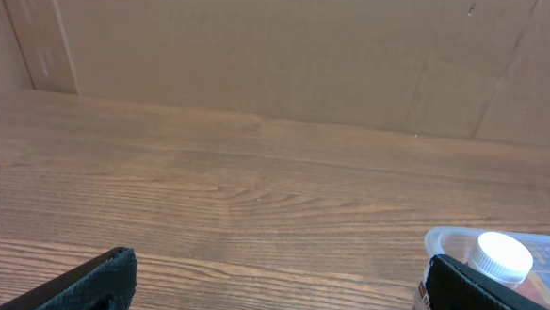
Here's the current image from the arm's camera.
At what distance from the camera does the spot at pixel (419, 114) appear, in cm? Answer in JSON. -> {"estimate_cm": 59.0}
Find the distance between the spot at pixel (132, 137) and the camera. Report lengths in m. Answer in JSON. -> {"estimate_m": 0.495}
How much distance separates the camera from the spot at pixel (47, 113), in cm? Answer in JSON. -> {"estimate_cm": 54.2}
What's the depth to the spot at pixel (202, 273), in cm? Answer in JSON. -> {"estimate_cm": 28.5}
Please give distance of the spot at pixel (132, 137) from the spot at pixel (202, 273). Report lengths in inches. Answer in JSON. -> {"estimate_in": 11.8}
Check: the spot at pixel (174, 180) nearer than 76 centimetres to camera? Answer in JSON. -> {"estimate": true}
